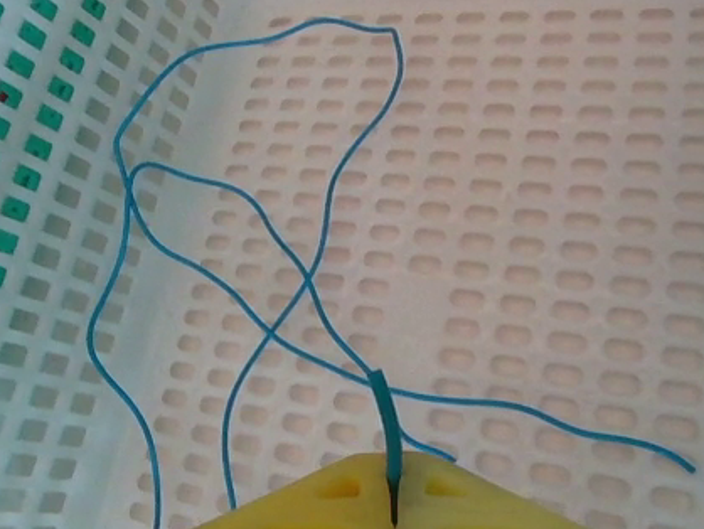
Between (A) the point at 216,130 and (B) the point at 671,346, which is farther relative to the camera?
(A) the point at 216,130

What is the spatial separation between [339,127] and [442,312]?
0.08 metres

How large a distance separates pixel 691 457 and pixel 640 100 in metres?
0.11

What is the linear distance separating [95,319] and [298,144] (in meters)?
0.09

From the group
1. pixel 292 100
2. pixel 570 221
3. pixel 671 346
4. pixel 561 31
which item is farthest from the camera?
pixel 292 100

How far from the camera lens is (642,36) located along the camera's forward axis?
0.21 meters

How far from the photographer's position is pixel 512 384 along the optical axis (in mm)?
192

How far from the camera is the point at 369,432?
0.664 feet

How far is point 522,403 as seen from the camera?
0.620 feet

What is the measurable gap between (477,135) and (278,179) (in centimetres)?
7.3

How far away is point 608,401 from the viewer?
0.18 meters

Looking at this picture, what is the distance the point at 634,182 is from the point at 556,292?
41 millimetres

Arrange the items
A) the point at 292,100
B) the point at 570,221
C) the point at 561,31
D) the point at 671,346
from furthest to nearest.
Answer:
the point at 292,100, the point at 561,31, the point at 570,221, the point at 671,346

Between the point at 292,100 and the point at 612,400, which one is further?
the point at 292,100

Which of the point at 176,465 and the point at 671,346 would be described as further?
the point at 176,465

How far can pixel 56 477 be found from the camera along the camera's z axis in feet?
0.70

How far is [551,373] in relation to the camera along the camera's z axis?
0.620ft

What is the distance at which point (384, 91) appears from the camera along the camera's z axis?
23.7 centimetres

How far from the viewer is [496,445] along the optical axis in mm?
188

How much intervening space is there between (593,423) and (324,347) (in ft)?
0.28

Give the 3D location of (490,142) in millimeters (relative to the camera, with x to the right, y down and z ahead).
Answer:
(46, -41, 218)

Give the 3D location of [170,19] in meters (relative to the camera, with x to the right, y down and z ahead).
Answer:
(-0.065, -0.089, 0.241)

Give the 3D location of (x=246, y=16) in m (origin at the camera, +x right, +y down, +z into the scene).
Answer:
(-0.041, -0.098, 0.260)
